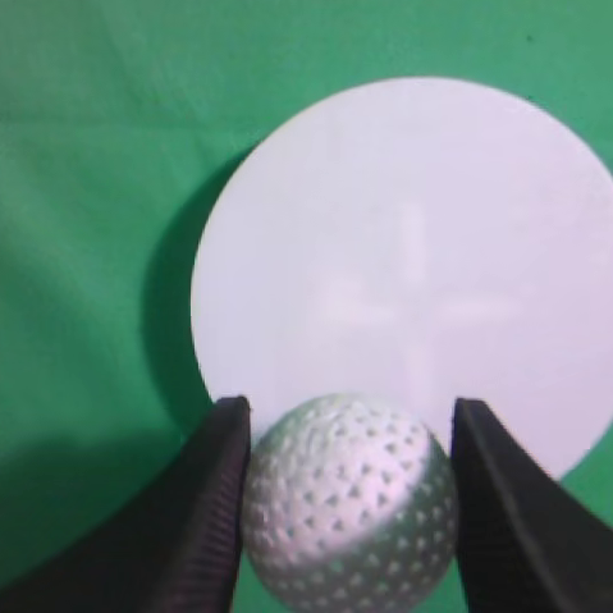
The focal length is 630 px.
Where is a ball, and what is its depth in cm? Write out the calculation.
Location: (352, 504)
Endpoints: (243, 503), (454, 503)
Apparent span = 454 - 243 = 211 px
True span ≈ 3.5 cm
Depth = focal length · true span / apparent span = 630 · 3.5 / 211 = 10.5 cm
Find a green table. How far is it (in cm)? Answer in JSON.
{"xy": [37, 192], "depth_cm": 18.3}
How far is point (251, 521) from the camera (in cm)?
10.0
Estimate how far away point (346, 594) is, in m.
0.098
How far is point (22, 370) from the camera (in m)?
0.186
